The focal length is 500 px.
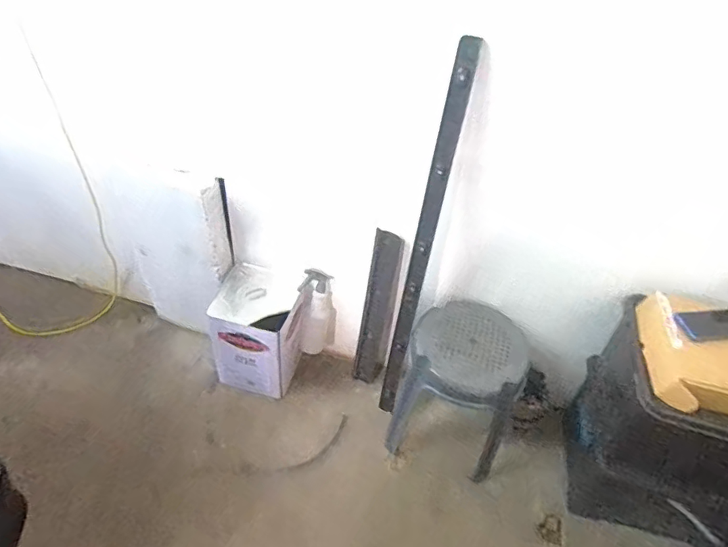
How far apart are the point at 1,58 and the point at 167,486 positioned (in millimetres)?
1239

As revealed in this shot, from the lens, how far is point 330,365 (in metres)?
1.768

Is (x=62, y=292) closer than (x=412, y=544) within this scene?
No

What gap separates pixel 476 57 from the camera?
102.6 centimetres

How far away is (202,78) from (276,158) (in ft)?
1.022

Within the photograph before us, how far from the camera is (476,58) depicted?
1026 millimetres

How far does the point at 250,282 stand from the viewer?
1636 mm

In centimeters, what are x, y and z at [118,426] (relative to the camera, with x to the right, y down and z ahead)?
(-76.6, 47.7, 157.4)

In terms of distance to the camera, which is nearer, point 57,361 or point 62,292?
point 57,361

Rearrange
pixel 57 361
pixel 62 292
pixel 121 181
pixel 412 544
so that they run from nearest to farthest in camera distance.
1. pixel 412 544
2. pixel 121 181
3. pixel 57 361
4. pixel 62 292

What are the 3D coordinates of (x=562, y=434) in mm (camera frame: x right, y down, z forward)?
(624, 505, 1584)

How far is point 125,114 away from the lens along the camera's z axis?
4.984ft

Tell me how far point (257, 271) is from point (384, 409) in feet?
1.998

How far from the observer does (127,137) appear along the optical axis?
1564 millimetres

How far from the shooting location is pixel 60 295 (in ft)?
6.570

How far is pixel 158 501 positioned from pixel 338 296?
816mm

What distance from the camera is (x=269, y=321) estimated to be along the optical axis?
1498 mm

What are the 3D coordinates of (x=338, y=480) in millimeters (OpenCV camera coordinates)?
(-76, 623, 1521)

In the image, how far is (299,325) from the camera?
5.314 feet

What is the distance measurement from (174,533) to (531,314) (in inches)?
47.47

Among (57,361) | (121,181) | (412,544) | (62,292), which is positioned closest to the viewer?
(412,544)

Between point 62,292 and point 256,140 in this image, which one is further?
point 62,292

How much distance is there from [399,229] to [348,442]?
710 mm
